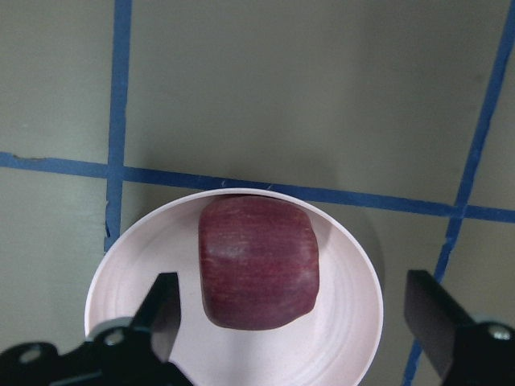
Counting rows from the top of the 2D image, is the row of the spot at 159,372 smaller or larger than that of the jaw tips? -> Larger.
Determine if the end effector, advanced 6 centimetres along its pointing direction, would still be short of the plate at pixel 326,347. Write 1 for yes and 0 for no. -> 1
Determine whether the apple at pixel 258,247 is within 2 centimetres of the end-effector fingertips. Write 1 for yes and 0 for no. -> 0
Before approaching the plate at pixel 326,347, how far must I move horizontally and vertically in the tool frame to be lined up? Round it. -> 0.03 metres to the right / 0.11 metres down.
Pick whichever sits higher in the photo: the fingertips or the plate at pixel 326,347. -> The fingertips.
